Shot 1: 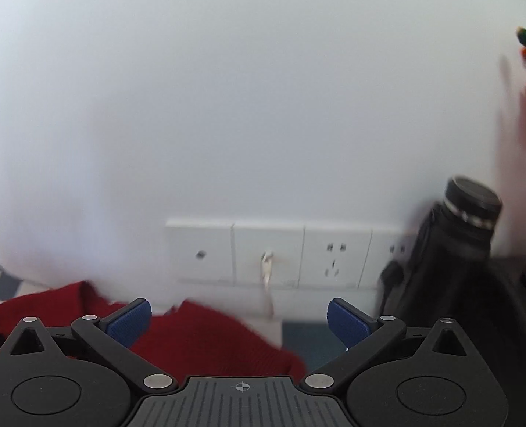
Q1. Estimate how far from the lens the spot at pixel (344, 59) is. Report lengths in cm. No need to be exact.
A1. around 22 cm

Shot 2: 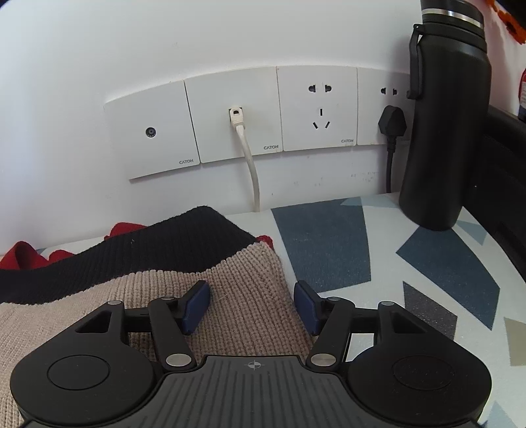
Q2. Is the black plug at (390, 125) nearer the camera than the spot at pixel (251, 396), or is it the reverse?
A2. the spot at pixel (251, 396)

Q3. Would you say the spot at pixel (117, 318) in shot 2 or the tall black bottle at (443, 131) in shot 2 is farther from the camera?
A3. the tall black bottle at (443, 131) in shot 2

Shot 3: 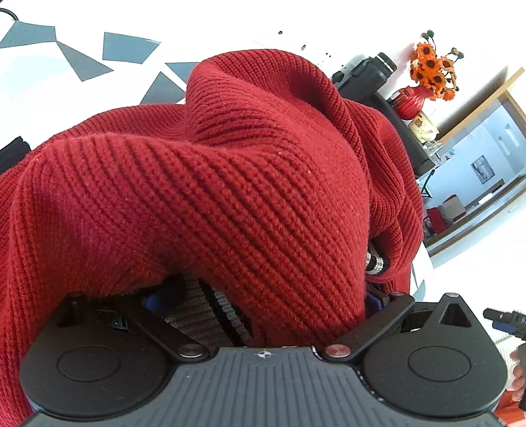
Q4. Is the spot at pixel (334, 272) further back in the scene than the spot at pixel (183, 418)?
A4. yes

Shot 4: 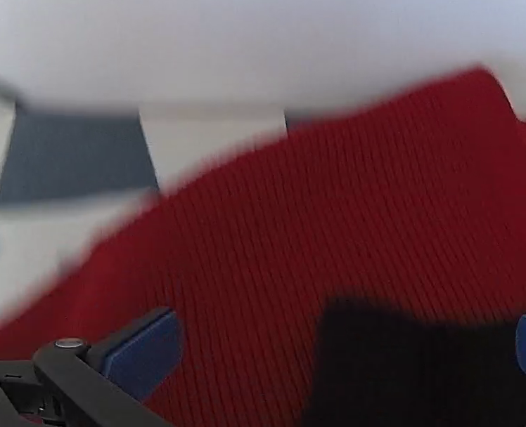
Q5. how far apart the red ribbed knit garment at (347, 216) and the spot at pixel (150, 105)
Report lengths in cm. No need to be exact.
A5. around 15 cm

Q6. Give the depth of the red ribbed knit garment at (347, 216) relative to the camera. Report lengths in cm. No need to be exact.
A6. around 26 cm

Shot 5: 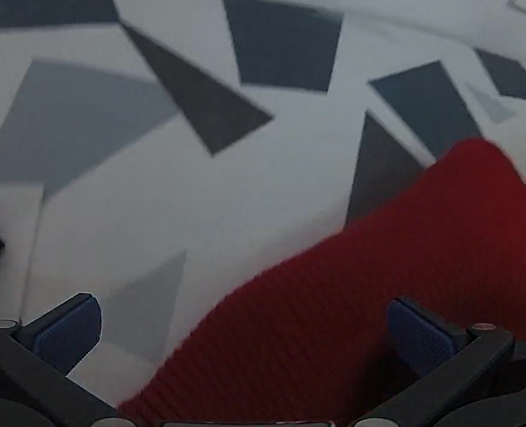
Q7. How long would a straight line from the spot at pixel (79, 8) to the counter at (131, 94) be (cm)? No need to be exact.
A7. around 10 cm

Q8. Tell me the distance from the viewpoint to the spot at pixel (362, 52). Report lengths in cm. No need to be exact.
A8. around 34 cm

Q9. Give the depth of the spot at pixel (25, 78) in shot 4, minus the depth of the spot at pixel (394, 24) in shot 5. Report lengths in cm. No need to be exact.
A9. -8 cm

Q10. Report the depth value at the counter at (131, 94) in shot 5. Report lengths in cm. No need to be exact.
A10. around 25 cm

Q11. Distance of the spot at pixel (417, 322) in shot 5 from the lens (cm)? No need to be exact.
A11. around 12 cm

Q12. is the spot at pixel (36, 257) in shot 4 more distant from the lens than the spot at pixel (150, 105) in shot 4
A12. no

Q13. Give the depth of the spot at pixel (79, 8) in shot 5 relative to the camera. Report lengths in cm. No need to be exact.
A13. around 28 cm

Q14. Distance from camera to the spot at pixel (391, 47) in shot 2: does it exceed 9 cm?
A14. yes

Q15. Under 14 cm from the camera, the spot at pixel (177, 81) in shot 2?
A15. no

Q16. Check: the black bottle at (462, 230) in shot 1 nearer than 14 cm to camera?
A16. no

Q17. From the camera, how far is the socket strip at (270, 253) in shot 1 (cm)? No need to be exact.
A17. around 32 cm

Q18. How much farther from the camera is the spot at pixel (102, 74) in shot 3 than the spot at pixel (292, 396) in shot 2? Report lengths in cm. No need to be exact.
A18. 16 cm

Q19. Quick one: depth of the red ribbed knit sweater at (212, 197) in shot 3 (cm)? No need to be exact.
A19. around 7 cm

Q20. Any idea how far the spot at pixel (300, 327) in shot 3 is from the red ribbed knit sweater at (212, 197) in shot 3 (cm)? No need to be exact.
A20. around 5 cm

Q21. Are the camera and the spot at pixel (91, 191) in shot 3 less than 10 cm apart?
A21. yes

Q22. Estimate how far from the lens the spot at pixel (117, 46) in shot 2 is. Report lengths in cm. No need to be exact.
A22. around 16 cm

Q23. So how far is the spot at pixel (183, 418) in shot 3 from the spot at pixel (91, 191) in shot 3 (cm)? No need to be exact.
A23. around 7 cm

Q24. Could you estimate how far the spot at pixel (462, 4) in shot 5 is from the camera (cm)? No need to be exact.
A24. around 37 cm

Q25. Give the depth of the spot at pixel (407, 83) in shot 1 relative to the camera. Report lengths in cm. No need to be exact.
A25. around 22 cm

